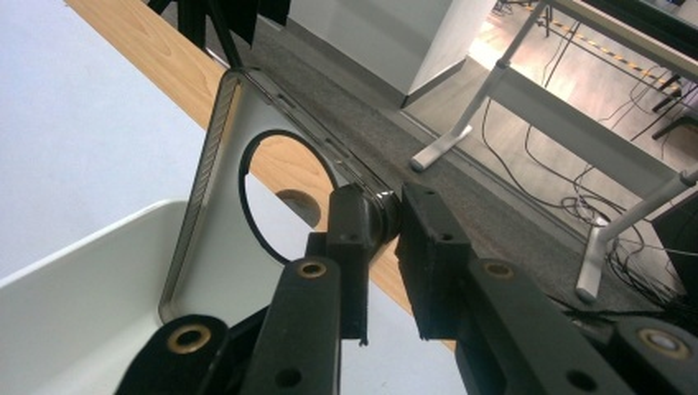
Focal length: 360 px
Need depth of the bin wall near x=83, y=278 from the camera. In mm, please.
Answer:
149 millimetres
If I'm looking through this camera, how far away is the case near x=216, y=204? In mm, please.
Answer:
159 millimetres
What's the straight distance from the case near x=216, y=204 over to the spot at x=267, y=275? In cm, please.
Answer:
3.9 centimetres
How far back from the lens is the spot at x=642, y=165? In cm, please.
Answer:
126.6 centimetres
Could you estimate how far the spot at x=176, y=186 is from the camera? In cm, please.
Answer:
28.1 centimetres
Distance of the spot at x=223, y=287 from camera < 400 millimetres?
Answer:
yep
